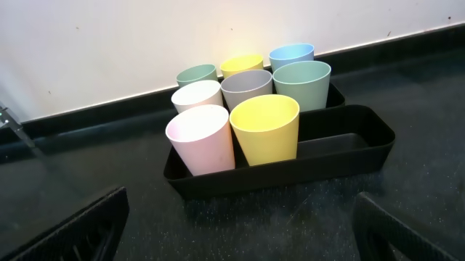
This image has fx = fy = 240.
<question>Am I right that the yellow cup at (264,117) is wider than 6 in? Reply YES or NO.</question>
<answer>NO</answer>
